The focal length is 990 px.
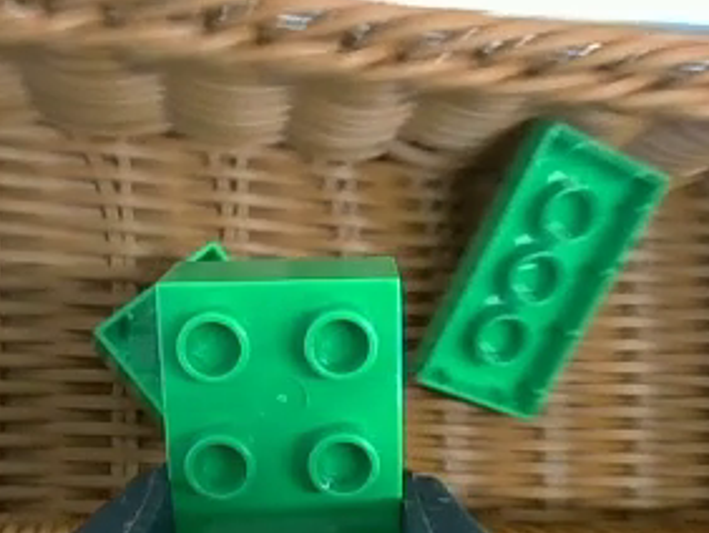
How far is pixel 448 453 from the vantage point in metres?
0.231

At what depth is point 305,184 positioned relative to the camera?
0.766ft

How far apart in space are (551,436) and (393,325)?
123 mm

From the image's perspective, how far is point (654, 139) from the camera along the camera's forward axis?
8.69 inches

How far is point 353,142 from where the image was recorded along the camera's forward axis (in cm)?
22.3

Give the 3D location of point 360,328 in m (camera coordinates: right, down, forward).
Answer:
(0.001, 0.008, 0.128)

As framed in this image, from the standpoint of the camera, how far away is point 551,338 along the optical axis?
0.741 ft

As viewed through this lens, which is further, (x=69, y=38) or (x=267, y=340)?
(x=69, y=38)

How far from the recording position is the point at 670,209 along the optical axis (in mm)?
254

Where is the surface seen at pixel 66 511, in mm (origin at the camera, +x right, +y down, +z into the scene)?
(-62, 53, 208)

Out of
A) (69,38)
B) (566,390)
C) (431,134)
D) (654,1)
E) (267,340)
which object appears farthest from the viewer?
(654,1)

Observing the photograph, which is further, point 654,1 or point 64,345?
point 654,1

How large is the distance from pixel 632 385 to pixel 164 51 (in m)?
0.140

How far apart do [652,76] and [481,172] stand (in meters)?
0.046

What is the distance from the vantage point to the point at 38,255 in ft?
0.706

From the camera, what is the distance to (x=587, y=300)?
222 millimetres

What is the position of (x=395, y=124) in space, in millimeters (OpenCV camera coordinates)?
(9, -30, 215)

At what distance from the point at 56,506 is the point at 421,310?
9.4 cm

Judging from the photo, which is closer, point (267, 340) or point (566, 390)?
point (267, 340)

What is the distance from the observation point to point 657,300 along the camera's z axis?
251 mm

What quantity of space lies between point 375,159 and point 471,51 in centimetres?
4.9

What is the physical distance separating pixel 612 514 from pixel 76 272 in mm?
140

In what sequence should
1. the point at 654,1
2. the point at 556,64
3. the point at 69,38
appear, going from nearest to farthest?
the point at 69,38, the point at 556,64, the point at 654,1
